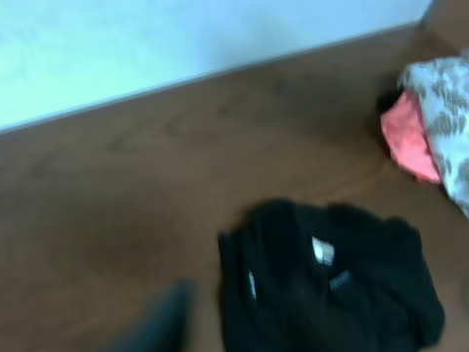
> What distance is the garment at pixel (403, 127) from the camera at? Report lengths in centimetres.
~56 centimetres
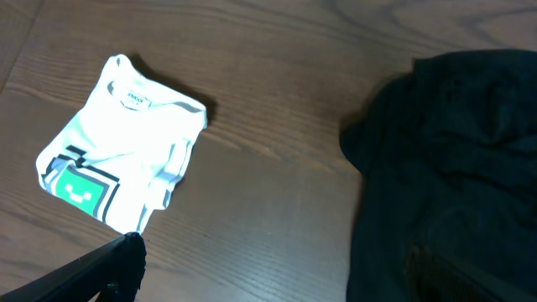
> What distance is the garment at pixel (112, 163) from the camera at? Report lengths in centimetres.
~37 centimetres
